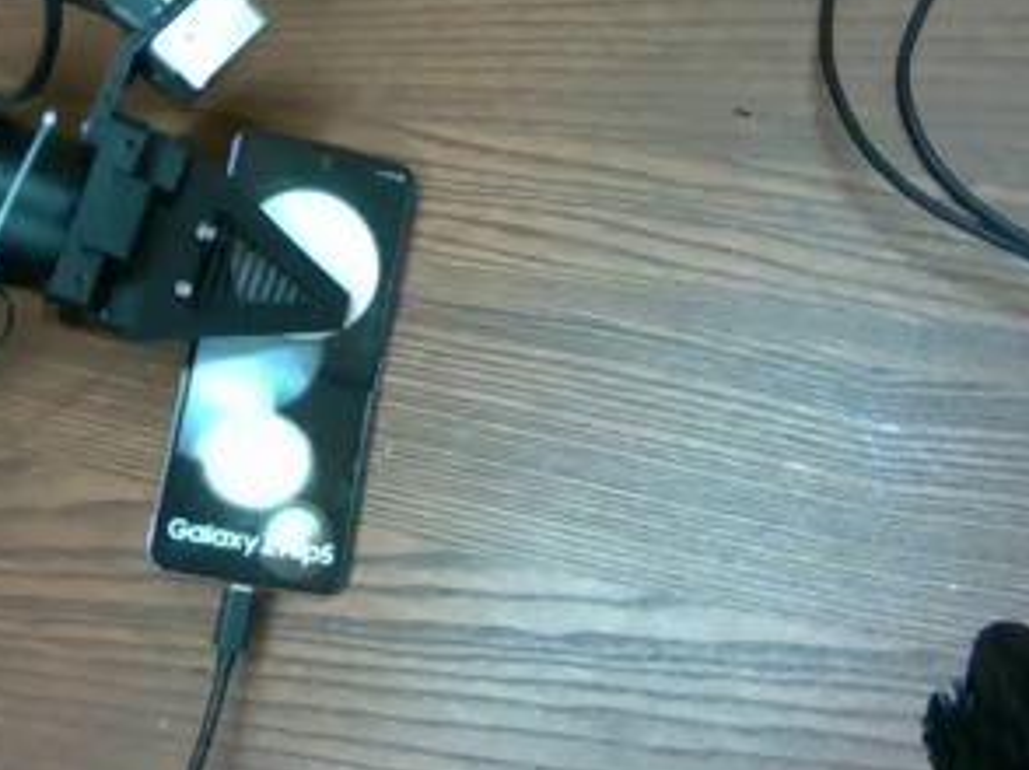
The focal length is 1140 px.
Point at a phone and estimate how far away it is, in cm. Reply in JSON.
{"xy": [257, 516], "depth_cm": 41.2}
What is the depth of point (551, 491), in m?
0.40
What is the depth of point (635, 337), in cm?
41.5
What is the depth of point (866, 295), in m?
0.40
